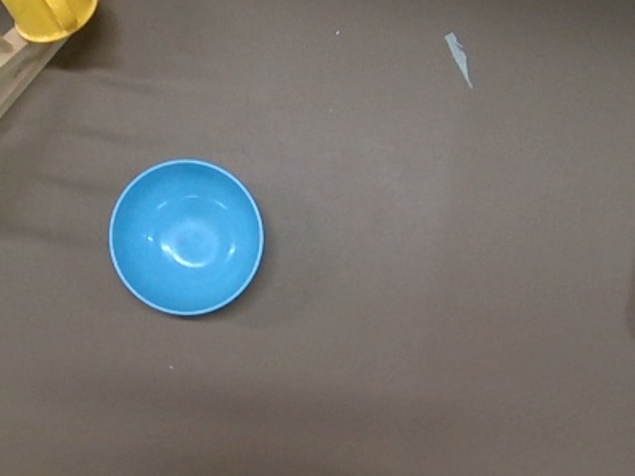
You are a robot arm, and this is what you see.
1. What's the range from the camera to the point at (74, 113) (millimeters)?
around 589 mm
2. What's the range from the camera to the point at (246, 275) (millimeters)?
around 551 mm
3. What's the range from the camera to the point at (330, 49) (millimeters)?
around 599 mm
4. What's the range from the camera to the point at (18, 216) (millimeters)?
around 584 mm
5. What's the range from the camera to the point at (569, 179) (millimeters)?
around 600 mm
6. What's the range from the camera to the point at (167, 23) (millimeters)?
around 596 mm
